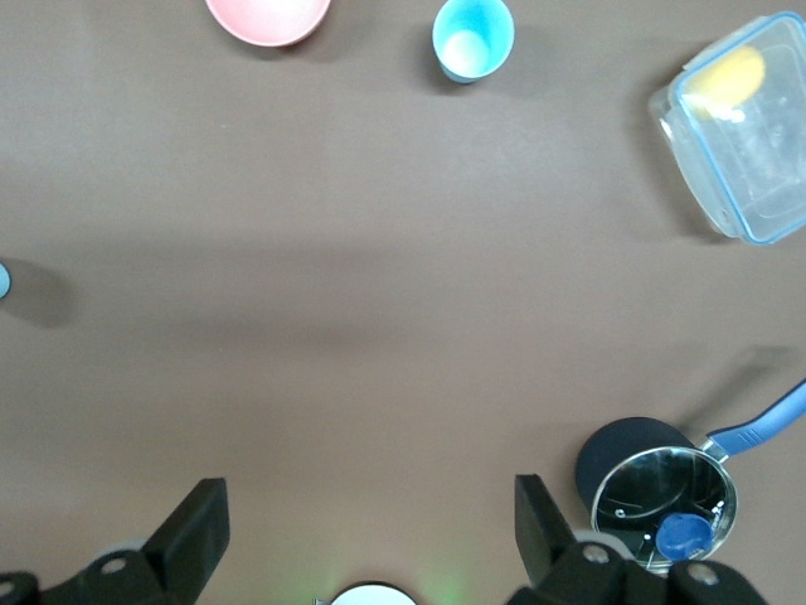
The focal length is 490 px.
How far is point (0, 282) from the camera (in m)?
0.619
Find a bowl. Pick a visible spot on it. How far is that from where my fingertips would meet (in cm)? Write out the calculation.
Where the fingertips would meet: at (374, 482), depth: about 16.4 cm
Bowl: at (256, 22), depth: about 53.2 cm
Forward = object depth - fingertip depth = 53.2 - 16.4 = 36.8 cm
Right of the fingertips: about -15.4 cm
Down from the fingertips: about -37.0 cm
Straight-line distance = sqrt(forward^2 + right^2 + down^2) = sqrt(36.8^2 + (-15.4)^2 + (-37.0)^2) = 54.4 cm
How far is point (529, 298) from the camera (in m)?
0.605
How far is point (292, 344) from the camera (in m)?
0.631
